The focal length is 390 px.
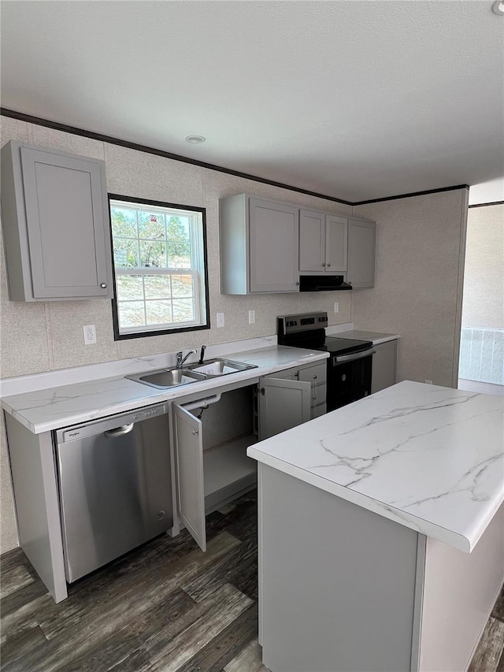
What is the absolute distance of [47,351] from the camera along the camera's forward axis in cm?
227

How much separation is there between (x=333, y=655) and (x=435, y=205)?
13.3ft

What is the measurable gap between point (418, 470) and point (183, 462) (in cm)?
134

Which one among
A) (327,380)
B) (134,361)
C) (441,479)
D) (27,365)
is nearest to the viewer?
(441,479)

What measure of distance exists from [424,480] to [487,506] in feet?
0.56

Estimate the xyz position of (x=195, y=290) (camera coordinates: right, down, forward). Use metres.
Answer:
(-0.45, -0.36, 3.10)

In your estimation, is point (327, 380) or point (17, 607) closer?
point (17, 607)

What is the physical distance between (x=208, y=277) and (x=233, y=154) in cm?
92

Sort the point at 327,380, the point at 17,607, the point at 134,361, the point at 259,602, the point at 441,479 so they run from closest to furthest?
the point at 441,479
the point at 259,602
the point at 17,607
the point at 134,361
the point at 327,380

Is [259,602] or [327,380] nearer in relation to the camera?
[259,602]

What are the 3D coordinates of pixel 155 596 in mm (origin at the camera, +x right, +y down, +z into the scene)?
(-466, 1259, 1881)

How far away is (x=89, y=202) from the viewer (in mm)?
2102

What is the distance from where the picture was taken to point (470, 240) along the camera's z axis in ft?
16.8

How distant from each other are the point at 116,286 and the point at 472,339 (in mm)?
4656

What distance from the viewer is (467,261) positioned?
16.9 ft

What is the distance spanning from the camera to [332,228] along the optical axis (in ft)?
12.7

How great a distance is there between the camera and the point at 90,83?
1780 millimetres

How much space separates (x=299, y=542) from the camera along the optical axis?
1309mm

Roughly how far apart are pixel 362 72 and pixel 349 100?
0.28 meters

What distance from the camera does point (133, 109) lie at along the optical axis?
6.76 feet

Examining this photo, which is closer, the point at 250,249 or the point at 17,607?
the point at 17,607

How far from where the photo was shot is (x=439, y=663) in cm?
122

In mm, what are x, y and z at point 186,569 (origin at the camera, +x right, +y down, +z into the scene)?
(-349, 1240, 2064)
